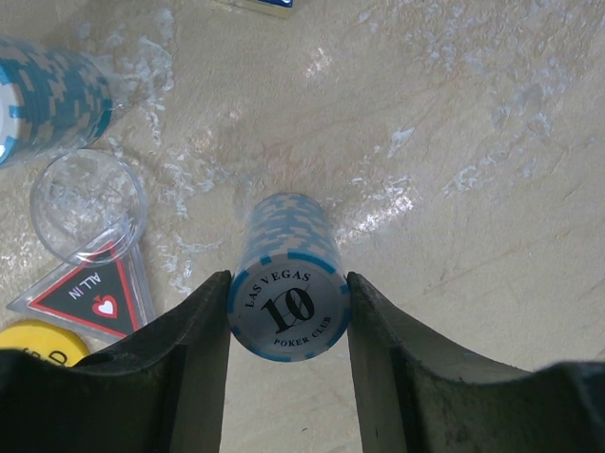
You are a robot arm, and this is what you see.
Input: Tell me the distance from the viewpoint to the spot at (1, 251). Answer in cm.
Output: 18.4 cm
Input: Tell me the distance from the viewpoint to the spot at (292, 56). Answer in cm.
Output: 17.0 cm
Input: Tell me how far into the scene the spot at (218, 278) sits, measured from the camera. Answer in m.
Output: 0.133 m
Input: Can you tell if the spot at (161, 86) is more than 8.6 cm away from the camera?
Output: Yes
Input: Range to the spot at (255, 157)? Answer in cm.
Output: 18.1 cm
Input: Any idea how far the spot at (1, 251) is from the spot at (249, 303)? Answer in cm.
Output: 13.5 cm
